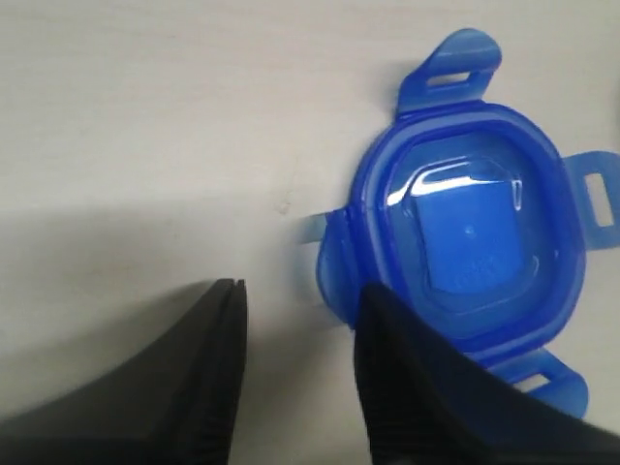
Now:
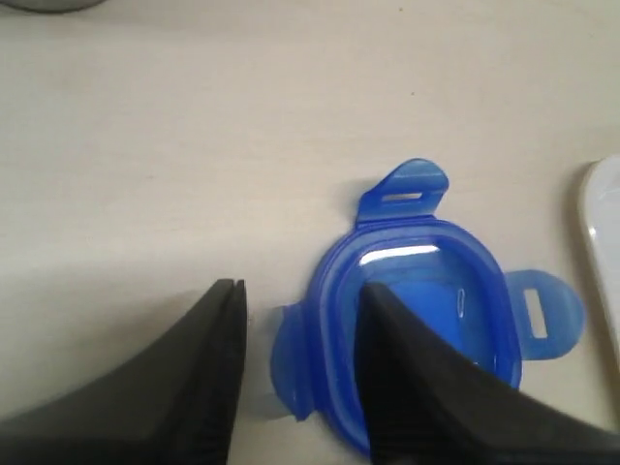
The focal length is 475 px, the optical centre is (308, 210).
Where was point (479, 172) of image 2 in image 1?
[536, 62]
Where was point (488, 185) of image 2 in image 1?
[546, 77]
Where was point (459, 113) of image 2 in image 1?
out of view
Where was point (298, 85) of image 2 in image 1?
out of view
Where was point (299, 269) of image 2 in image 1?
[340, 171]
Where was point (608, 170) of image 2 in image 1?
out of view
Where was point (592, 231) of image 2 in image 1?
out of view
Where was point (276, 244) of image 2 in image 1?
[313, 143]
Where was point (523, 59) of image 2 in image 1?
out of view
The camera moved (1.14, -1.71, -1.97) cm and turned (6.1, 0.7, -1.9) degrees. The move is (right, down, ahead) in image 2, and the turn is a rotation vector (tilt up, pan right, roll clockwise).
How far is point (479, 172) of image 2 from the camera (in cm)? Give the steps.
Same point in image 1: (536, 62)
Lens distortion: small
Corrected for the turn = (536, 62) rotated by (-6.1, -0.7, 1.9) degrees = (527, 124)
Shift in x = 527 - 479 = 48 px
Pixels from centre = 527 - 308 = 219 px
Depth = (focal length × move right - pixels from centre × move ahead) / shift = (475 × 1.14 - 219 × (-1.97)) / 48 = (541.5 - (-431.43)) / 48 = 972.93 / 48 = 20.3 cm
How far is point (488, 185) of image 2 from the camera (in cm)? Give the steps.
Same point in image 1: (546, 77)
Lens distortion: small
Corrected for the turn = (546, 77) rotated by (-6.1, -0.7, 1.9) degrees = (537, 138)
Shift in x = 537 - 488 = 49 px
Pixels from centre = 537 - 308 = 229 px
Depth = (focal length × move right - pixels from centre × move ahead) / shift = (475 × 1.14 - 229 × (-1.97)) / 49 = (541.5 - (-451.13)) / 49 = 992.63 / 49 = 20.3 cm
